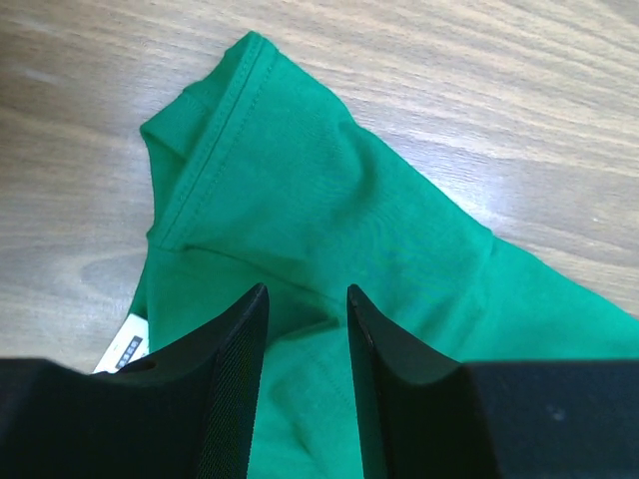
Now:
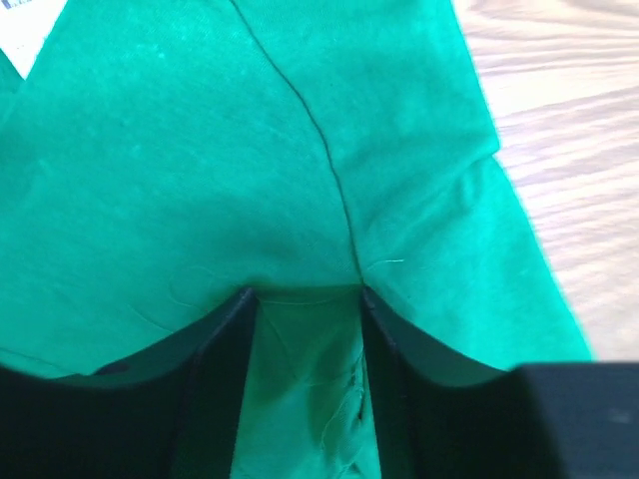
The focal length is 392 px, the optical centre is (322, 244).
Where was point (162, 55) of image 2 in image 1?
out of view
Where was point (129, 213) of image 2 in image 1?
out of view
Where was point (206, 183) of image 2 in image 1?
out of view
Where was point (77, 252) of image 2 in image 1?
out of view
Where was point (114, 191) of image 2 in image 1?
out of view
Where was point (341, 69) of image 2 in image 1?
out of view
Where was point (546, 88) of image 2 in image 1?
out of view
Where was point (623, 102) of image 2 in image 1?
out of view
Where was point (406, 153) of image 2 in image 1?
out of view
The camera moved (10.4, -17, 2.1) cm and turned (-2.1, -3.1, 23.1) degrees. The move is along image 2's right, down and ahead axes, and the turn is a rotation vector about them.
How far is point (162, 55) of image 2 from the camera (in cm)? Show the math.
Same point in image 1: out of view, so can't triangulate
Estimated depth ≈ 12.7 cm
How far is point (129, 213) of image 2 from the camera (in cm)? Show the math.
Same point in image 1: out of view, so can't triangulate
Estimated depth ≈ 13.3 cm
